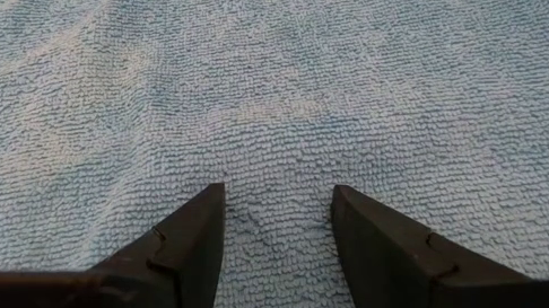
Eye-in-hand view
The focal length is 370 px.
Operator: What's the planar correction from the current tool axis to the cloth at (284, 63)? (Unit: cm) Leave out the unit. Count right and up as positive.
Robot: [0.3, 3.4]
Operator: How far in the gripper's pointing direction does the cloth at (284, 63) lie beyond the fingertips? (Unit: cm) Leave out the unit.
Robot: 3.6
